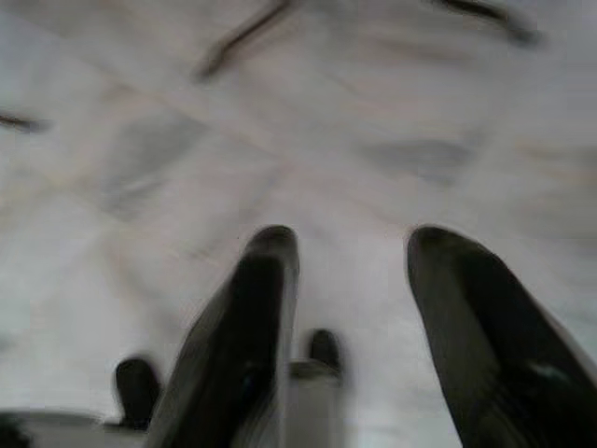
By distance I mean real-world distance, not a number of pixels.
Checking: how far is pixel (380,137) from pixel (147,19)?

58.2 centimeters

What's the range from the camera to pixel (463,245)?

8.2 centimeters

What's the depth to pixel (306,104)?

76.2 centimeters

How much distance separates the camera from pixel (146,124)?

78.9 centimeters

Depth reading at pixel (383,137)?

74.5 centimeters

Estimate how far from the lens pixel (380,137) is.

74.5 centimeters

